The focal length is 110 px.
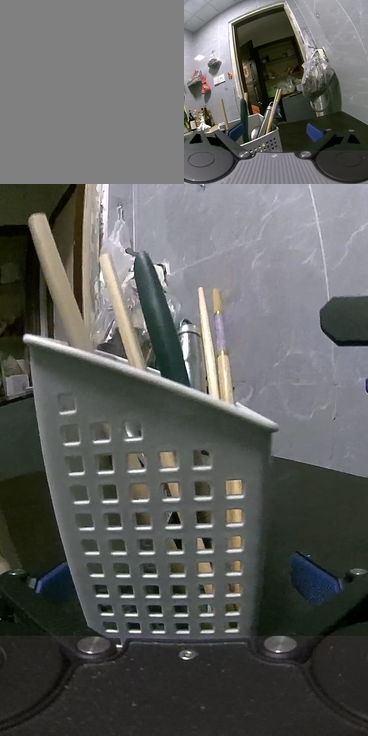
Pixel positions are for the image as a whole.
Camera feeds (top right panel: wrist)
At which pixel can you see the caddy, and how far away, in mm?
[262,140], 190 mm

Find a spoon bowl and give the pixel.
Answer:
(254,133)

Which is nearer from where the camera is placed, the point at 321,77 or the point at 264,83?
the point at 321,77

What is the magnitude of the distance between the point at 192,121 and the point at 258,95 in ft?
3.791

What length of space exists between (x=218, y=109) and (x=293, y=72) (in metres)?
1.599

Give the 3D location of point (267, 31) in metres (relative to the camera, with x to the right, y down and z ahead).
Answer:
(-0.164, -1.224, 1.881)

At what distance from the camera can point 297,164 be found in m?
0.042

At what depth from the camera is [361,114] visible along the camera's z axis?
1.197 ft

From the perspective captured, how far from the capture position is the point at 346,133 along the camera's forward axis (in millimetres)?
69

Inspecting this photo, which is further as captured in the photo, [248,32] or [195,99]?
[248,32]

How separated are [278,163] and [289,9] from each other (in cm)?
128.6

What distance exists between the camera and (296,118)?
50.94 inches

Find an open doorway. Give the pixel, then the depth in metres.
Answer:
[268,64], 2.277 metres

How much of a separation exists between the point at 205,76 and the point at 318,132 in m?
1.413

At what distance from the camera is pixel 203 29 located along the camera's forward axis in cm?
114.3

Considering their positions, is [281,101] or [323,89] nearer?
[323,89]

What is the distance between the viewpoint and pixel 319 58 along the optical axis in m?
0.649

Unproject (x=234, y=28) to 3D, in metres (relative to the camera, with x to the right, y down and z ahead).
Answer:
(-0.533, -0.829, 1.106)

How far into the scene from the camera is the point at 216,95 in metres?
1.084

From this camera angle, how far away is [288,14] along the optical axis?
0.921 metres
